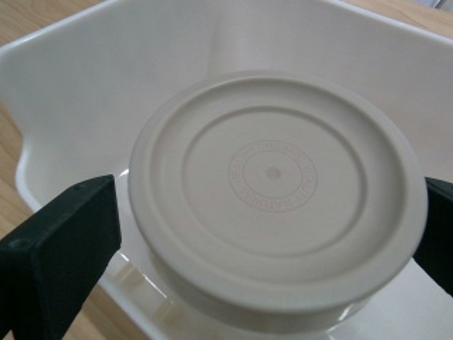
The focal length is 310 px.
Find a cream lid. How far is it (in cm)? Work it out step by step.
Position in the image: (276, 191)
Endpoints: (130, 171), (424, 214)
Span in the image = sqrt((424 - 130)^2 + (214 - 171)^2) = 297 px
Physical span: about 7.4 cm
Distance = focal length * physical span / span in the image = 310 * 7.4 / 297 = 7.7 cm
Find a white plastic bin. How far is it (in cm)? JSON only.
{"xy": [388, 78], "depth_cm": 14.1}
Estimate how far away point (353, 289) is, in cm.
6.5
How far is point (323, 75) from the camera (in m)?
0.161
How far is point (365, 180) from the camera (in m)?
0.086
